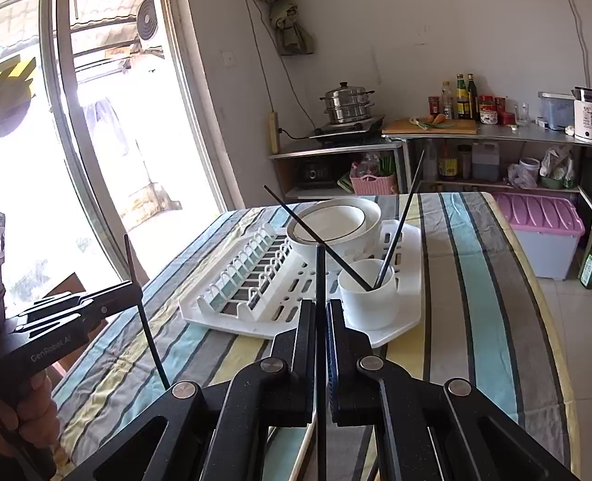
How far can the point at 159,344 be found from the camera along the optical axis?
15.55 inches

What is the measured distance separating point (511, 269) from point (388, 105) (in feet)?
4.69

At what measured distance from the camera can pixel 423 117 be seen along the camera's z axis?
4.522ft

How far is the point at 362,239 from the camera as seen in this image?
1.253ft

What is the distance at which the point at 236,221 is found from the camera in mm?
758

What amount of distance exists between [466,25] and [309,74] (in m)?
1.02

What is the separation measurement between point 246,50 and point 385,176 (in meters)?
1.00

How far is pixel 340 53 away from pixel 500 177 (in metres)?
1.18

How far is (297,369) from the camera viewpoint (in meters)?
0.08

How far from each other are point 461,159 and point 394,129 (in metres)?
0.47

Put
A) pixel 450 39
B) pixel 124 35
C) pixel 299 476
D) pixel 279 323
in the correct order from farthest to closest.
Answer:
1. pixel 124 35
2. pixel 450 39
3. pixel 279 323
4. pixel 299 476

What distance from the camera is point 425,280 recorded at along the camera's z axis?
1.228 ft

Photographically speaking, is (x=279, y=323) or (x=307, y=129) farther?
(x=307, y=129)

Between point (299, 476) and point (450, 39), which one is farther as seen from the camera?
point (450, 39)

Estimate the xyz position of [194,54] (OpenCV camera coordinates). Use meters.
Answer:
(-0.500, -0.877, 1.068)

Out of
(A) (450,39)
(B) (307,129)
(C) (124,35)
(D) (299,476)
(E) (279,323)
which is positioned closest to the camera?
(D) (299,476)

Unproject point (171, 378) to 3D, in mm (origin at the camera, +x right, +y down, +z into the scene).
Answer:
(-175, 189, 331)

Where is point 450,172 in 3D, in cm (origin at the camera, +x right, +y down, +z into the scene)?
(83.9, -37.4, 134.2)

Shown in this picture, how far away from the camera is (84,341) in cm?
13.1

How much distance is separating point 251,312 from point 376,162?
3.709ft

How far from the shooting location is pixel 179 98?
1207 millimetres

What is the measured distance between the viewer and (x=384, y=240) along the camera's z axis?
1.562 feet

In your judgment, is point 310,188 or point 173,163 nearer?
point 310,188
